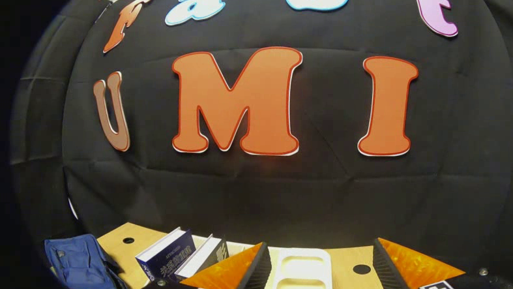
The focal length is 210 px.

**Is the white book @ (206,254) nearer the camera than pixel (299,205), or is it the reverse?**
the white book @ (206,254)

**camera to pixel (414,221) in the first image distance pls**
approximately 45.4 cm

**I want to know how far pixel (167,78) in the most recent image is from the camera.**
approximately 53.2 cm

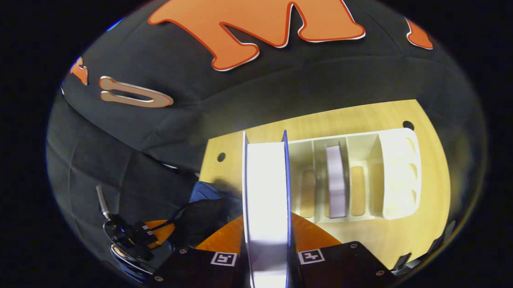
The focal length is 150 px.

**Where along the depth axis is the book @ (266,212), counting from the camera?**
approximately 10.7 cm

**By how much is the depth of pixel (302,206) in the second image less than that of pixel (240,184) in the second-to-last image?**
13.0 cm

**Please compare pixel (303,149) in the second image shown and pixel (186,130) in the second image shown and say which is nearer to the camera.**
pixel (303,149) in the second image shown

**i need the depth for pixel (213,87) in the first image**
approximately 50.0 cm

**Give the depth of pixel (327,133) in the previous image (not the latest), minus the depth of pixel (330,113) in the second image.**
-8.8 cm

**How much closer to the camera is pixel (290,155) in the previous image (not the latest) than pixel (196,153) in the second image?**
37.0 cm

